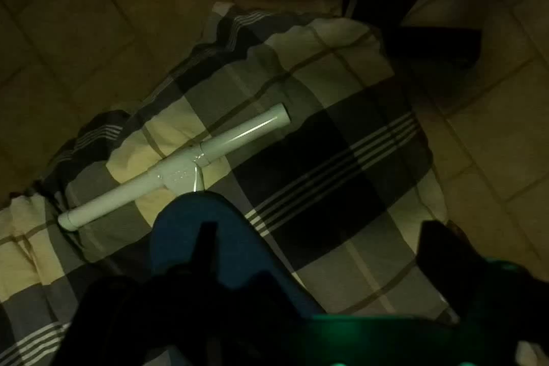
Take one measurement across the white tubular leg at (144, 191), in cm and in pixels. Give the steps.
True span ≈ 34.3 cm
Edges: (67, 229), (289, 123)
Apparent span = √((289 - 67)² + (229 - 123)²) = 246 px
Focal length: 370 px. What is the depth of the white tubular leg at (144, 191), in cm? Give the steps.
Depth = focal length · true span / apparent span = 370 · 34.3 / 246 = 51.6 cm
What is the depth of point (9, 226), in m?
0.55
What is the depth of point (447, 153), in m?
1.08
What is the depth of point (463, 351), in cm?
7.3
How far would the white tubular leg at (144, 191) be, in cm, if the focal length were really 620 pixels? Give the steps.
Depth = focal length · true span / apparent span = 620 · 34.3 / 246 = 86.4 cm
